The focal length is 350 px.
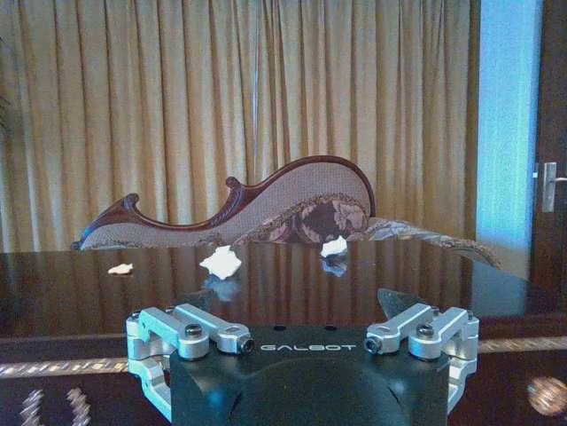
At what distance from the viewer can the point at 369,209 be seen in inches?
78.12

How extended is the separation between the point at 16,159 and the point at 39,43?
78.4 cm

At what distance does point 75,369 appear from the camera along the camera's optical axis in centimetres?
35.9

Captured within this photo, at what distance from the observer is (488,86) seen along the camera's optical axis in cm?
205.2

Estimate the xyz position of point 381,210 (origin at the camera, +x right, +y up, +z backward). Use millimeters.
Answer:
(754, 31, -2583)

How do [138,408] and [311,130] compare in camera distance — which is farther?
[311,130]

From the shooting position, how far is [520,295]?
430 mm

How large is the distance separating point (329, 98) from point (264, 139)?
560mm

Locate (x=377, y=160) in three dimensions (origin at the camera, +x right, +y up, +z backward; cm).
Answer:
(71.4, 39.9, -253.2)

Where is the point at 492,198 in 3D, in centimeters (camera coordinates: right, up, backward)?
(125.9, 9.8, -204.5)

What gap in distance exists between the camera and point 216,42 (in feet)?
7.775

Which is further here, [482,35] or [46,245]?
[46,245]

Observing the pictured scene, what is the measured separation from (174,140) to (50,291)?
2049 mm

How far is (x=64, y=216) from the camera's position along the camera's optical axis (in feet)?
7.931

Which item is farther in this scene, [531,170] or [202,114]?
[202,114]

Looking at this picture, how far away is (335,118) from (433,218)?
105.6 cm

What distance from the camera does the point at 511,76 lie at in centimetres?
183.8

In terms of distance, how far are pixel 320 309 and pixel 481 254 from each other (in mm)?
967

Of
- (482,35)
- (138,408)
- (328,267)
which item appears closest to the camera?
(138,408)

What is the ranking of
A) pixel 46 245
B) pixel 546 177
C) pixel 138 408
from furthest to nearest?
pixel 46 245, pixel 546 177, pixel 138 408

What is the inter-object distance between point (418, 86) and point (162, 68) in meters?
1.817

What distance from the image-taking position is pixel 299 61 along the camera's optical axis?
2441 millimetres

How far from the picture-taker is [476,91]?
2.513 meters
